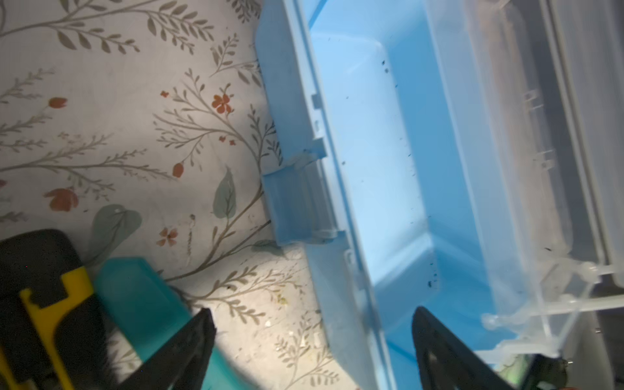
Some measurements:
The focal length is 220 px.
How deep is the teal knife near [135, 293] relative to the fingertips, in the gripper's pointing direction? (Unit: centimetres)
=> 2.0 cm
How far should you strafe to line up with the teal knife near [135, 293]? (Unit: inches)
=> 3.6 in left
